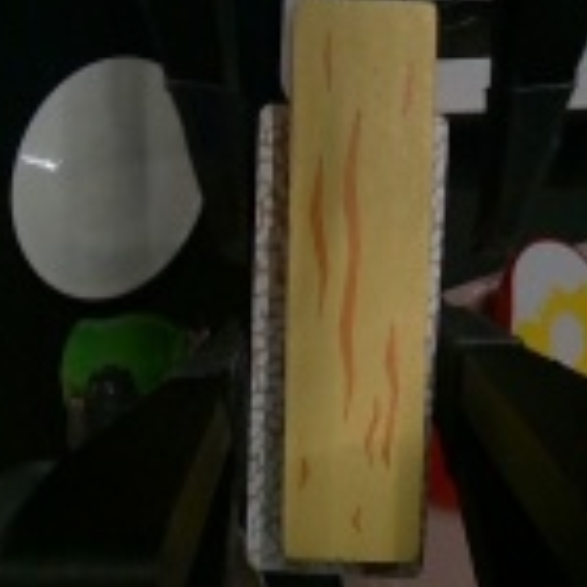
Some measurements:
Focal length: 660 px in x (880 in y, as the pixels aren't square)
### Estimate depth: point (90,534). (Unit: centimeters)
8 cm from the camera.

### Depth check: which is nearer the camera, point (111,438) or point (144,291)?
Point (111,438) is closer.

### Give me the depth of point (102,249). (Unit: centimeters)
That's 31 cm.

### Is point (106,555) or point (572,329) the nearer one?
Point (106,555), it seems.

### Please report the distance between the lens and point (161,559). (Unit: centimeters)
Close to 7 cm.

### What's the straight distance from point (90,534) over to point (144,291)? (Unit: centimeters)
Around 23 cm, point to point.

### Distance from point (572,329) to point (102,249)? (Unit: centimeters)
About 21 cm apart.

